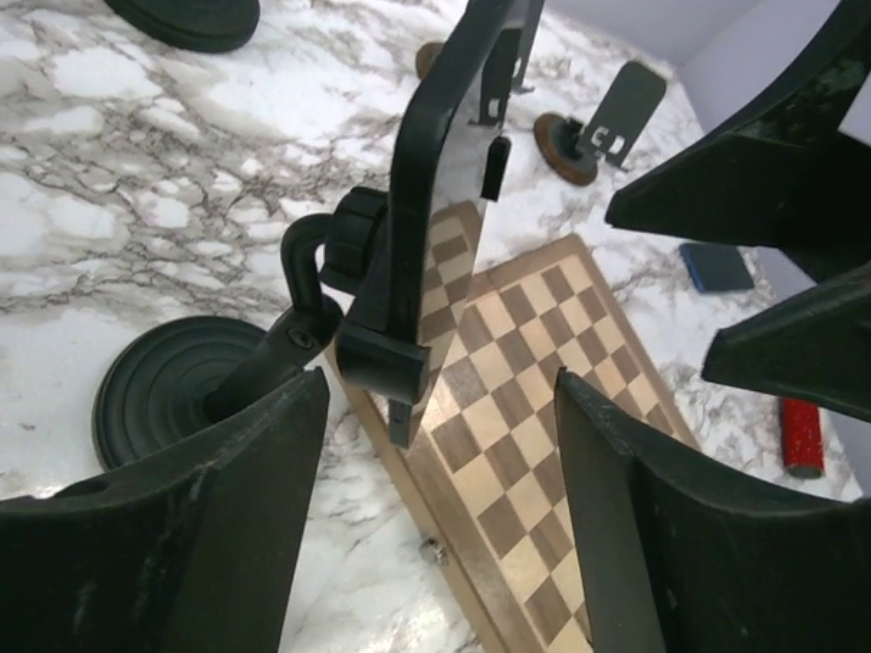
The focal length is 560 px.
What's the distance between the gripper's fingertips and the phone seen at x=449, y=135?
73mm
